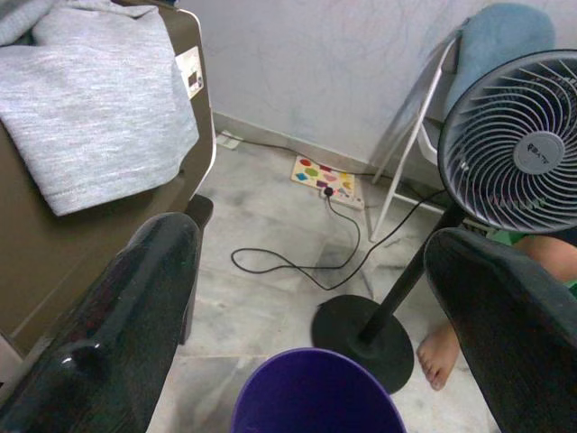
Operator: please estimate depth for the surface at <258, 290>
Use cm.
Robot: 105.7 cm
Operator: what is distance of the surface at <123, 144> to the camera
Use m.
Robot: 0.247 m
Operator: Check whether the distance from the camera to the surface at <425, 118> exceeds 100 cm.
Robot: Yes
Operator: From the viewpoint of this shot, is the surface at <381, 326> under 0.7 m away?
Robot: No
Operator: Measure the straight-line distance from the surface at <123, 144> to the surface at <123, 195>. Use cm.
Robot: 3.5 cm
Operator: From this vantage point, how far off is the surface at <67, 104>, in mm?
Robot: 222 mm
